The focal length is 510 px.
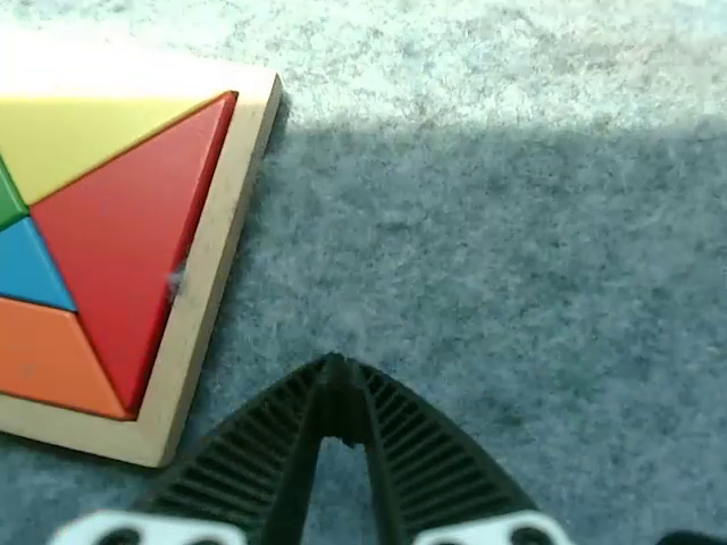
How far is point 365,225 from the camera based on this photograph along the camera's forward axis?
15.2 cm

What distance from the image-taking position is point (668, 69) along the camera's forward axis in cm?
16.0

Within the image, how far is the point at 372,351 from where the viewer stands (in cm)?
14.3

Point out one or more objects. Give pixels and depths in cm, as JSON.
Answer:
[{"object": "red triangle", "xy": [115, 227], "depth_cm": 14.5}]

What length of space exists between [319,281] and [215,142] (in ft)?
0.167

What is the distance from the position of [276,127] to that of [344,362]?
8.0 centimetres

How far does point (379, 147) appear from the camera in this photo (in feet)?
0.518

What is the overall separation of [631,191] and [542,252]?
3.2 cm

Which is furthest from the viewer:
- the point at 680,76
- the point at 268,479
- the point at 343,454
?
the point at 680,76

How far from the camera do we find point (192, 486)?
8.4cm

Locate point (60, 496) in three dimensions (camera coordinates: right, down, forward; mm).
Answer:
(-85, 60, 138)

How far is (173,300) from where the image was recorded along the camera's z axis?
0.460 ft

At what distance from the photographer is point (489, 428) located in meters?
0.137

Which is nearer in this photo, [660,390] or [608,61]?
[660,390]

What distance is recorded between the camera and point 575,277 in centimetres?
14.6

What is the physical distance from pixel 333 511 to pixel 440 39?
0.476 feet

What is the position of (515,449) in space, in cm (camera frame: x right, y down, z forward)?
(3.6, 4.6, 13.6)

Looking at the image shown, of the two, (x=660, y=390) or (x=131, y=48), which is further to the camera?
(x=131, y=48)
